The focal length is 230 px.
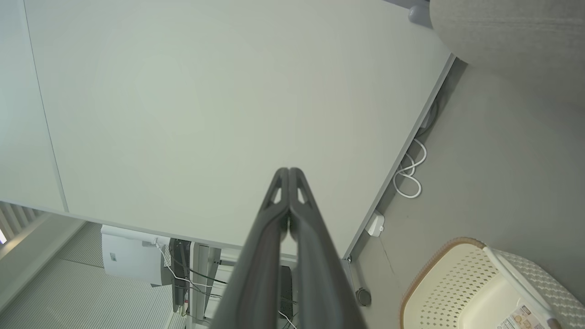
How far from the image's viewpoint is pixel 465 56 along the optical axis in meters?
0.308

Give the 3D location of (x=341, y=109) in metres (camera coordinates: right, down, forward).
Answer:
(0.150, -0.158, 0.661)

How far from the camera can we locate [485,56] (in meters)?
0.256

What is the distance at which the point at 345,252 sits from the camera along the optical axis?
0.965 metres

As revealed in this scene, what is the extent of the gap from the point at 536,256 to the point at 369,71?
53.7cm

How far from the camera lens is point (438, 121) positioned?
69.6cm

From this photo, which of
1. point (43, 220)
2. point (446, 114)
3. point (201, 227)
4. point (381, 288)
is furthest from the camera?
point (43, 220)

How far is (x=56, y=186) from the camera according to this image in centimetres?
77.9

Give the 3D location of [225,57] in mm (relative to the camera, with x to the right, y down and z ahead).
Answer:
(-174, -279, 584)

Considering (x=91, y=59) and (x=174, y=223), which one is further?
(x=174, y=223)

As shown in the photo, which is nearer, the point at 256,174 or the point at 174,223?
the point at 256,174

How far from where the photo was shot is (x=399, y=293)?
27.61 inches

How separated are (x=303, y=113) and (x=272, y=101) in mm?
97

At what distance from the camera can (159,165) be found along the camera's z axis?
0.742 m

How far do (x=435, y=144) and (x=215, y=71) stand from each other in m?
0.691

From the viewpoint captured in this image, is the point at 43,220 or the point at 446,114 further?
the point at 43,220

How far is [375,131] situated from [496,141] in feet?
0.964

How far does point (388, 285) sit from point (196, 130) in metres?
0.829

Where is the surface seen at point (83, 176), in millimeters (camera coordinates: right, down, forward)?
(-731, 47, 758)

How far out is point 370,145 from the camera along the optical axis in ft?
2.364

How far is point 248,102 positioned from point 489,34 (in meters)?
0.537

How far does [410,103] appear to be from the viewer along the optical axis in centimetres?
65.6

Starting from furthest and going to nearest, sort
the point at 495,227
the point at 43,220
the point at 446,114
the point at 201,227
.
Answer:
1. the point at 43,220
2. the point at 201,227
3. the point at 446,114
4. the point at 495,227
